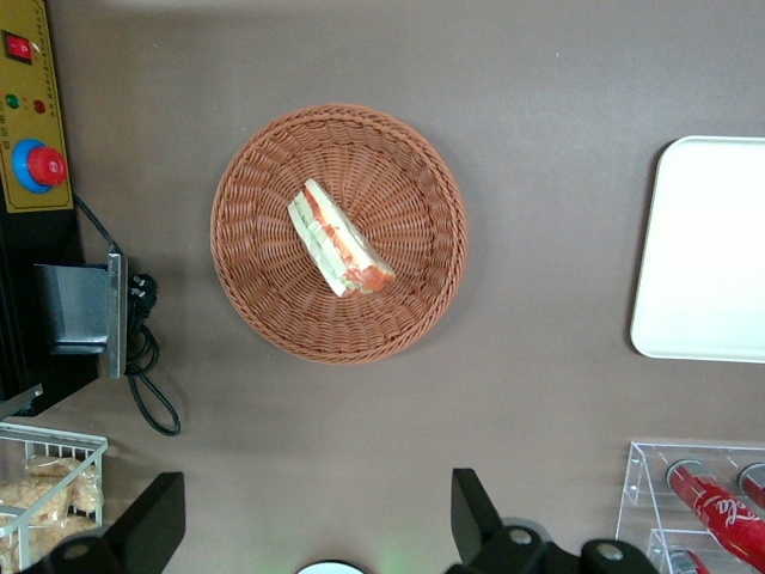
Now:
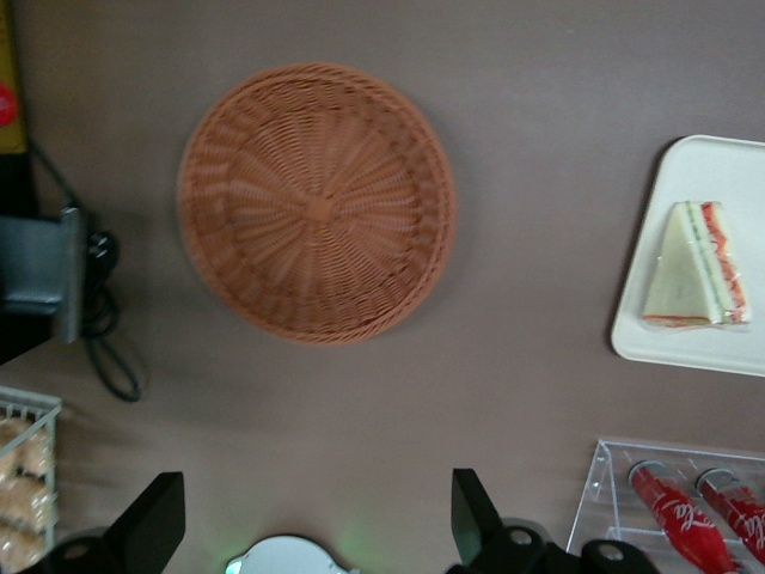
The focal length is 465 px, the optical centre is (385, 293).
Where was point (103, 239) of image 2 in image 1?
[143, 281]
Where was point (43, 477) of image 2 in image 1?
[93, 514]
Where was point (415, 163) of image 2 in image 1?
[425, 186]
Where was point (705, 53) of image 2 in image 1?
[687, 62]
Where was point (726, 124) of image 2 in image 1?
[716, 124]
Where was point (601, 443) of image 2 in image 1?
[634, 444]
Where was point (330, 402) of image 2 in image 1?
[362, 422]
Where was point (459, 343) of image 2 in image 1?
[482, 354]
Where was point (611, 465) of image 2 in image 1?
[647, 467]
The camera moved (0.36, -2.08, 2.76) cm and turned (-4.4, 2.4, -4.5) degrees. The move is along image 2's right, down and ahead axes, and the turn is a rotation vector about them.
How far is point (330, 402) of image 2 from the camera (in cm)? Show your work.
Same point in image 1: (362, 422)
Lens distortion: small
Corrected for the turn = (362, 422) rotated by (4.4, -2.4, 4.5) degrees = (334, 382)
Disparity in y = 382 − 402 = -20 px
Pixels from centre = 382 − 293 = 89 px
Depth = (focal length × move down − pixels from centre × move ahead) / disparity = (465 × (-2.08) − 89 × 2.76) / (-20) = (-967.2 − 245.64) / (-20) = -1212.84 / (-20) = 60.6 cm
